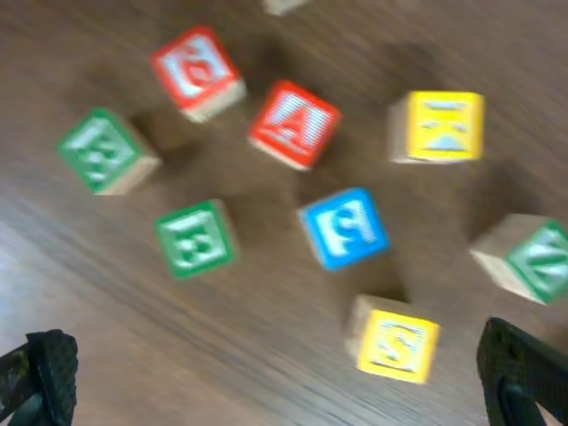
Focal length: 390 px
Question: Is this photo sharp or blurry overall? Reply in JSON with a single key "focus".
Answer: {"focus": "blurry"}

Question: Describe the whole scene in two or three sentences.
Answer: Several small wooden blocks with red, green, blue and yellow faces are scattered over a brown wood-grain surface. Some of the faces show letters or other markings. Two black gripper fingertips reach in at the lower left and lower right edges.

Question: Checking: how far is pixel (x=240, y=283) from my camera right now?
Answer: 8.2 inches

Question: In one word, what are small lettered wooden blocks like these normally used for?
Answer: Play

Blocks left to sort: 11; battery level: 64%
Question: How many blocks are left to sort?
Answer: 11 blocks

